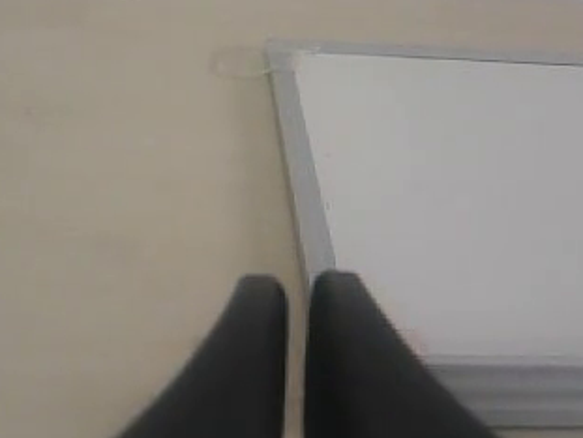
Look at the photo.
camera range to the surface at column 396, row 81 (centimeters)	57
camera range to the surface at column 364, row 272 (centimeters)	42
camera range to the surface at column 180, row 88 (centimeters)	54
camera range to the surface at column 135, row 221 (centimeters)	43
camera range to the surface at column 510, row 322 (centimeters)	40
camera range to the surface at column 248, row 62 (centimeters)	57
